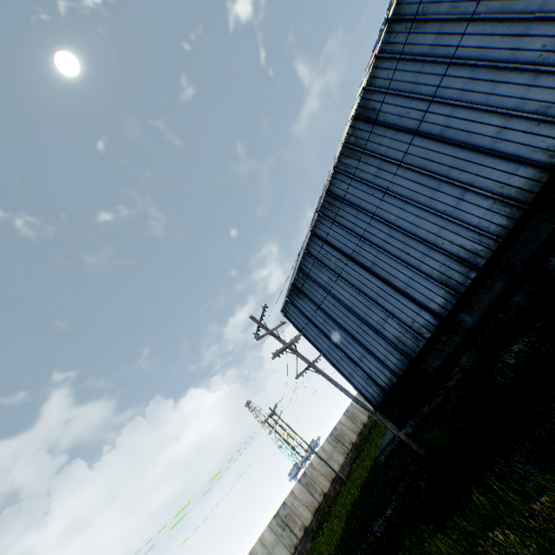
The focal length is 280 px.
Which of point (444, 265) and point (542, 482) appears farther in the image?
point (444, 265)

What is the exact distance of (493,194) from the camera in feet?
37.8

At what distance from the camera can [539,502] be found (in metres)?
4.48

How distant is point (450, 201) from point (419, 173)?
2.09 m

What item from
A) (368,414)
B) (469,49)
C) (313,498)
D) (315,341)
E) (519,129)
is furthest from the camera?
(368,414)

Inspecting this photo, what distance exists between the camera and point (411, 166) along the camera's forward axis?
13.8 metres

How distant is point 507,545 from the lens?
4.92 metres

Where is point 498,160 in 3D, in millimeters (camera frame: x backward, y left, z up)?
(-11273, -8966, 4738)

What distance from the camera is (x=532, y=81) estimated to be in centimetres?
1027

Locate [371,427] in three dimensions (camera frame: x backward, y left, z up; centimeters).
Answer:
(-3447, -1169, -1858)

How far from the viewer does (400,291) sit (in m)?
14.9

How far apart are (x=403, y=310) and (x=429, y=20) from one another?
13602 millimetres

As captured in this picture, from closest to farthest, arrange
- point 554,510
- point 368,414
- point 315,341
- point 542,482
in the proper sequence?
point 554,510 < point 542,482 < point 315,341 < point 368,414

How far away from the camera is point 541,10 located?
988cm

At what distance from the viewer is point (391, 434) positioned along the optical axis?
17.2 meters

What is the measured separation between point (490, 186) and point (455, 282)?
4300 mm

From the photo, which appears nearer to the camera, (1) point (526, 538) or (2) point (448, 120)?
(1) point (526, 538)

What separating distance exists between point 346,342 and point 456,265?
8058mm

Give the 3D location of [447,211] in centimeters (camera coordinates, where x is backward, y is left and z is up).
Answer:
(-1284, -788, 307)

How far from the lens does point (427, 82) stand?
1285cm

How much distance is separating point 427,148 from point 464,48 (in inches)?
154

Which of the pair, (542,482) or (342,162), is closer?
(542,482)

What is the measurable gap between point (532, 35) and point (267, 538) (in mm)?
35622
